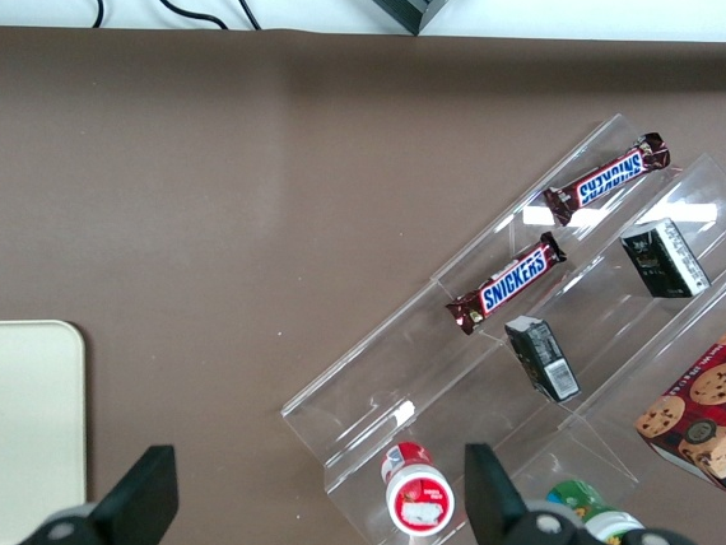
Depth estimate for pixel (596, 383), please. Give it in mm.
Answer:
586mm
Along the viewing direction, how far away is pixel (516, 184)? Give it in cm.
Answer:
61.5cm
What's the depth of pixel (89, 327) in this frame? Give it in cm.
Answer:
58.5cm
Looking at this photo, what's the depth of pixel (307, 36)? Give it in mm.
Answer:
607mm
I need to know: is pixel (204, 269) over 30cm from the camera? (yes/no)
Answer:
Yes
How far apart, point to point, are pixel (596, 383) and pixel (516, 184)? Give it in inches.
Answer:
9.9in
